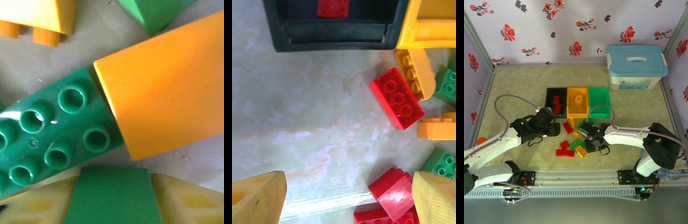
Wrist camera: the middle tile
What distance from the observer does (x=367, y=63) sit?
219 millimetres

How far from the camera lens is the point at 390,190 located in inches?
7.21

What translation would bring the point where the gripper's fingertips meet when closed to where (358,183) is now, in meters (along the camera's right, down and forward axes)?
(0.014, 0.052, 0.115)

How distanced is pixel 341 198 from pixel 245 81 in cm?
16.5

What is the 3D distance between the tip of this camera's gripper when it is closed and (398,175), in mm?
119

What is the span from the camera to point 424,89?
0.638 ft

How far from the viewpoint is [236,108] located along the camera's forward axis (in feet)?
0.632

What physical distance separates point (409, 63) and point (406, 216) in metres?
0.169

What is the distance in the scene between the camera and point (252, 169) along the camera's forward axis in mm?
192

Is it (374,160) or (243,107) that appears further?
(374,160)

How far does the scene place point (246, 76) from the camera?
0.643ft

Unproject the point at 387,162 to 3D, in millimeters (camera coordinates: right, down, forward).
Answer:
(52, 60, 217)

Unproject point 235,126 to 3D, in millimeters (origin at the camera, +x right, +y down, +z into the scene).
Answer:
(-113, 15, 192)

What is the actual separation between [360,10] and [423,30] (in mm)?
79

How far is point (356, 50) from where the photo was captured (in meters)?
0.218

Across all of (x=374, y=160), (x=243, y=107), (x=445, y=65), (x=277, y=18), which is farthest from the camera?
(x=445, y=65)

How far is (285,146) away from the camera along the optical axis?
0.199 m

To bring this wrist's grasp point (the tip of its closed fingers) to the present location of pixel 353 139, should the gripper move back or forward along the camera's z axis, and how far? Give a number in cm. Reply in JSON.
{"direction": "forward", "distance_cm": 11.6}

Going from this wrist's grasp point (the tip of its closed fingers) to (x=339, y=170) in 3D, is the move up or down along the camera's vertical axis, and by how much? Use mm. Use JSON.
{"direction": "down", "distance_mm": 36}

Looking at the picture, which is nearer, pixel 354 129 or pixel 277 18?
pixel 277 18

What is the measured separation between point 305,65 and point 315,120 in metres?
0.063

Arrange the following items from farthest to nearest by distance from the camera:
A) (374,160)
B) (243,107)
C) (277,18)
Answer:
(374,160) → (243,107) → (277,18)

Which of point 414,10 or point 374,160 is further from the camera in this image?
point 374,160

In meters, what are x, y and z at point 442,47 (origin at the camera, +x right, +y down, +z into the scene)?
(0.109, -0.072, 0.199)

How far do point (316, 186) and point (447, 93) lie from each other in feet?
0.607

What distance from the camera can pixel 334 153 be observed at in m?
0.207
